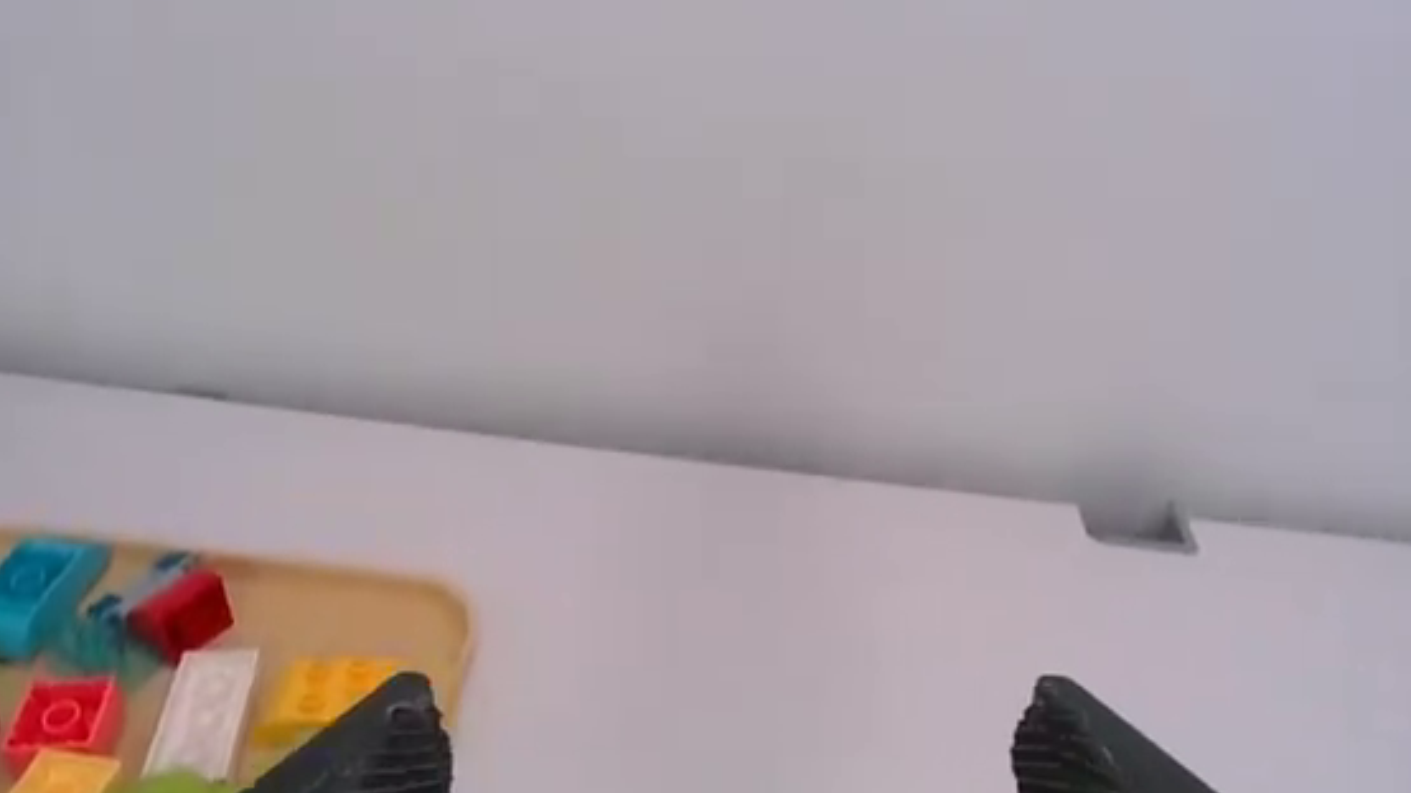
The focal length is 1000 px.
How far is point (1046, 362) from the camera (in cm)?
57.8
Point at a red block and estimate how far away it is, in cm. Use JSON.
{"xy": [62, 715], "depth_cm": 39.8}
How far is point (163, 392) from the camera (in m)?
0.618
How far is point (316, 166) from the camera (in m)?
0.532
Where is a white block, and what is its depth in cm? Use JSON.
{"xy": [202, 715], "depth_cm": 41.0}
